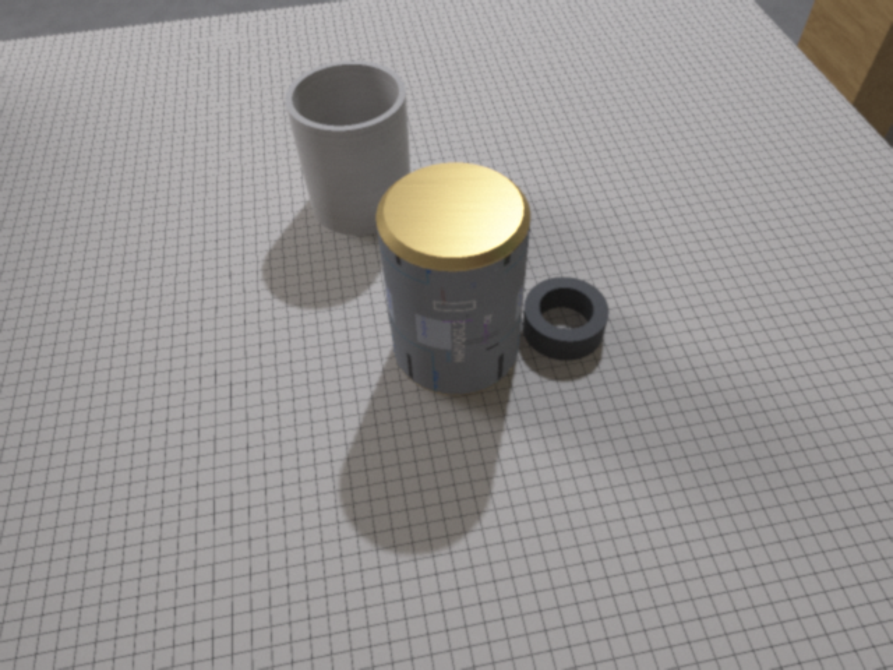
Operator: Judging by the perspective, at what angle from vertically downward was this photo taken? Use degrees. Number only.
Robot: 38
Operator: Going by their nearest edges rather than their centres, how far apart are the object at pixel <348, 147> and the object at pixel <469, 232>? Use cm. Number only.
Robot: 7
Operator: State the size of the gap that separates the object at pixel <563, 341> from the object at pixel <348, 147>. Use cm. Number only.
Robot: 12
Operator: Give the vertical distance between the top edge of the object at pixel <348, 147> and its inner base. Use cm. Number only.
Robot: 8
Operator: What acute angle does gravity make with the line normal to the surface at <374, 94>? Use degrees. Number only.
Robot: 89
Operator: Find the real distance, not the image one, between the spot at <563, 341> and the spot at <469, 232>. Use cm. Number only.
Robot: 11
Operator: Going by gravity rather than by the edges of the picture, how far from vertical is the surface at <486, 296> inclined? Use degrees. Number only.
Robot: 0
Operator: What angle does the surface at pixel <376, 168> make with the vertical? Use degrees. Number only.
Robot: 1
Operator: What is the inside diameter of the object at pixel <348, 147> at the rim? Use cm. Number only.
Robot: 7
